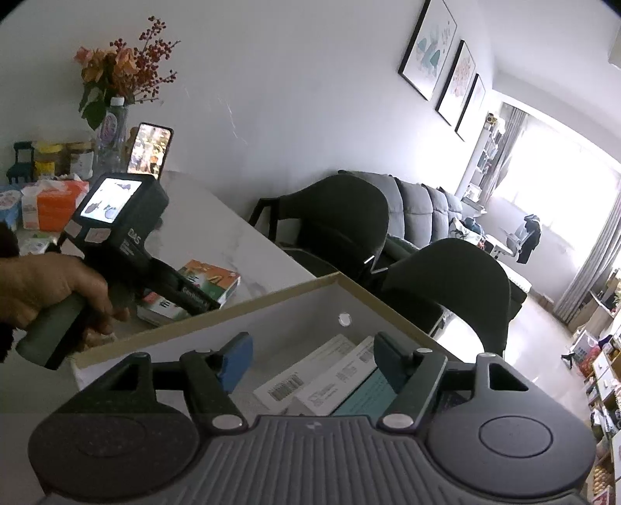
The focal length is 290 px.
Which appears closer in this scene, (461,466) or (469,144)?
(461,466)

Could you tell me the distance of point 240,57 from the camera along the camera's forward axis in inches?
27.44

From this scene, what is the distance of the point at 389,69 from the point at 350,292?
1372mm

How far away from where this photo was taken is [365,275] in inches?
35.27

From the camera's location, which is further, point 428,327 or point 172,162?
point 428,327

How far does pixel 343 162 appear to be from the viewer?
1370mm

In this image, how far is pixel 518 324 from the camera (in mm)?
2461

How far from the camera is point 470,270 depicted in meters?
0.858

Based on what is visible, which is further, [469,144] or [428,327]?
[469,144]

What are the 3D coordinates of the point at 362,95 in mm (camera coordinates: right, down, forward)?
(232, -806, 1175)

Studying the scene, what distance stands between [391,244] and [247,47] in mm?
909

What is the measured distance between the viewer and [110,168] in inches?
19.63

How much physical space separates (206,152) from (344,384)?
84.6 cm

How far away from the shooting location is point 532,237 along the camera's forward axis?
2971 millimetres

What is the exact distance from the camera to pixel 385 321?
305 millimetres

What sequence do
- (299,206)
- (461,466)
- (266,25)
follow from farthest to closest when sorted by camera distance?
(299,206) → (266,25) → (461,466)

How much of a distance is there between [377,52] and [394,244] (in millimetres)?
912

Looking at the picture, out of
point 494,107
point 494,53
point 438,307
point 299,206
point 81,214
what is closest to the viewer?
point 81,214

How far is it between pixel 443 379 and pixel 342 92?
4.200ft

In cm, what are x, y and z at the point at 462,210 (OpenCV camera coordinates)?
(168.5, -64.4, 291.0)

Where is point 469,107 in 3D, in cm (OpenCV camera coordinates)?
(148.5, -151.8, 215.0)

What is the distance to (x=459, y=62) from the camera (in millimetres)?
1552

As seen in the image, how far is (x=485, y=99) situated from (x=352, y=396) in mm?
3425
